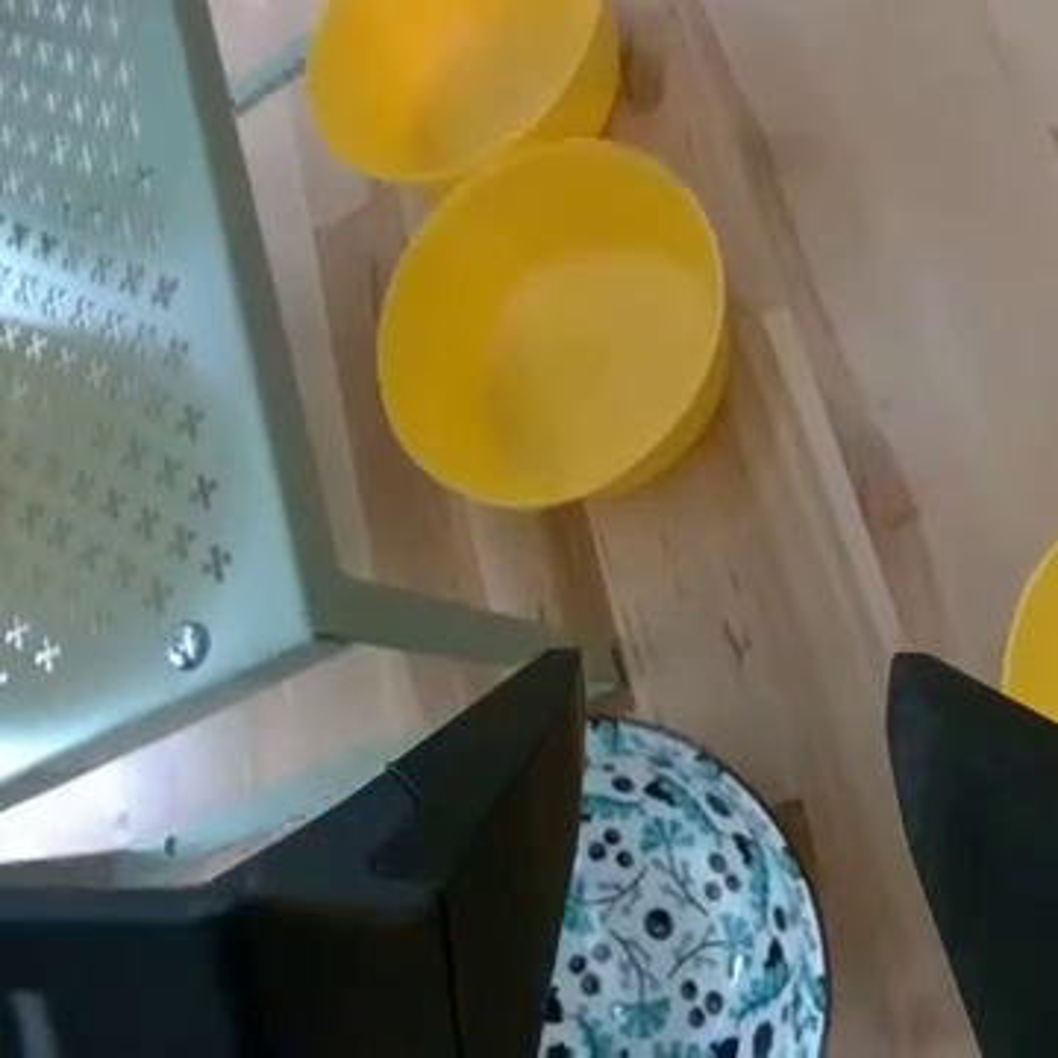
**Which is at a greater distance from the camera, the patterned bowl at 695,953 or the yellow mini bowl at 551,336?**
the yellow mini bowl

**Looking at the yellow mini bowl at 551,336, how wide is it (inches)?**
around 4.5 inches

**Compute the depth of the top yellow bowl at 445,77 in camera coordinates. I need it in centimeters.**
around 38.7 centimeters

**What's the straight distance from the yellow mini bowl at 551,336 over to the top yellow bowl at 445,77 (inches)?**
around 5.2 inches

